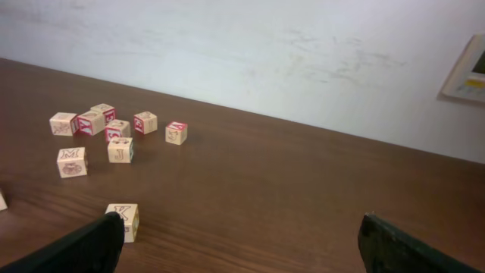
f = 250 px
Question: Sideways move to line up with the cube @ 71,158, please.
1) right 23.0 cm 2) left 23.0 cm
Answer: 2

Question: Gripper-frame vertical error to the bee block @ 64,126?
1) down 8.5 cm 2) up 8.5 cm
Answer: 1

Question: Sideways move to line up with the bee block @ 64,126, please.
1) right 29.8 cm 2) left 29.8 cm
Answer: 2

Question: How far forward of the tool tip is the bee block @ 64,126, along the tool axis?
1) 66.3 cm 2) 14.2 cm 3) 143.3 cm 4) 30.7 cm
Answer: 4

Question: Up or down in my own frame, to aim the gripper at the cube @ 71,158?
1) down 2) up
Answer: 1

